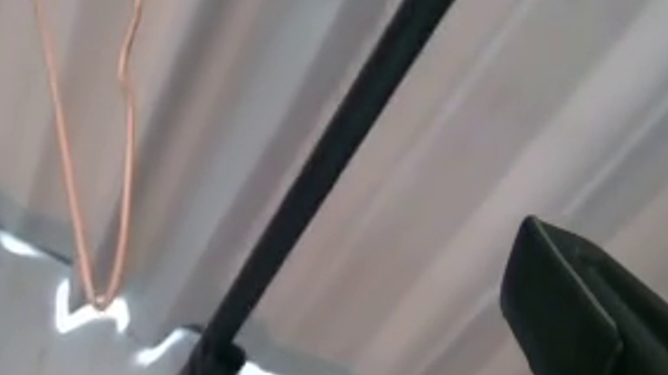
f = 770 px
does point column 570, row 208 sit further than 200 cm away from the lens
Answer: no
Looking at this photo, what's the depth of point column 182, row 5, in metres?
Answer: 1.103 m
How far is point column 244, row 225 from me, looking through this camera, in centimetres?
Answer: 129.8 cm
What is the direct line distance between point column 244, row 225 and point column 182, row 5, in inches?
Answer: 15.2 in
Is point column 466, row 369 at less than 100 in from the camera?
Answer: yes
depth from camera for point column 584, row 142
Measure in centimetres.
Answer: 111.5 cm
